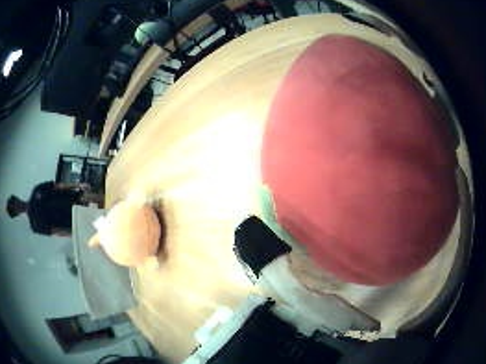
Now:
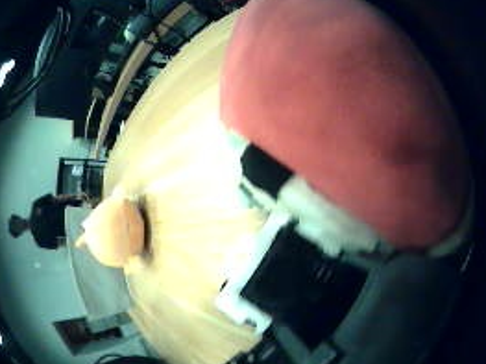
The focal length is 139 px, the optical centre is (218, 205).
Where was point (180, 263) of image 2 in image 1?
[196, 263]
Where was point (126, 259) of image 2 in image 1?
[142, 259]
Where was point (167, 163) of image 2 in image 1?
[186, 173]
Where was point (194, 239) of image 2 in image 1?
[213, 242]
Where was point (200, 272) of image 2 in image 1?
[216, 271]
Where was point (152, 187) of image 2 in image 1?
[168, 193]
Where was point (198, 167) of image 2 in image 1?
[219, 180]
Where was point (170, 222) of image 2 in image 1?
[188, 227]
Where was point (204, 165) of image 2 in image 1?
[225, 180]
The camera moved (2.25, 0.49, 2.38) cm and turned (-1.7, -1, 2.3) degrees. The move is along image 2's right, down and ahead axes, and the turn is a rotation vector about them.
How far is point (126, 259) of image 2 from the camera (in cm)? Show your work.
Match in image 1: (142, 259)
Lens distortion: too large to triangulate
Depth ~ 17.8 cm
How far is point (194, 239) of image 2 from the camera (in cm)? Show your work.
Match in image 1: (213, 242)
Lens distortion: small
With the camera's turn undone = (213, 242) rotated by (1.7, 1, -2.3) degrees = (217, 238)
Disparity in x = 217 - 194 = 23 px
Pixels from centre = 217 - 218 = -1 px
Depth = (focal length * move right - pixels from centre * move ahead) / disparity = (139 * 2.25 - (-1) * 2.38) / 23 = (312.75 - (-2.38)) / 23 = 315.13 / 23 = 13.7 cm
